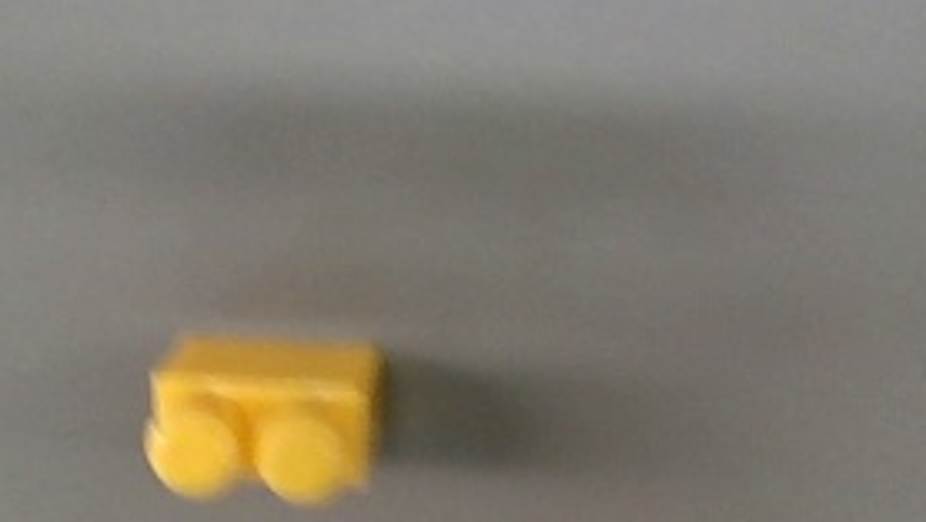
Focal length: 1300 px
Measured across, the block near (275, 409) comes to 64 millimeters.
Seen from the camera, the block near (275, 409) lies at a depth of 377 millimeters.
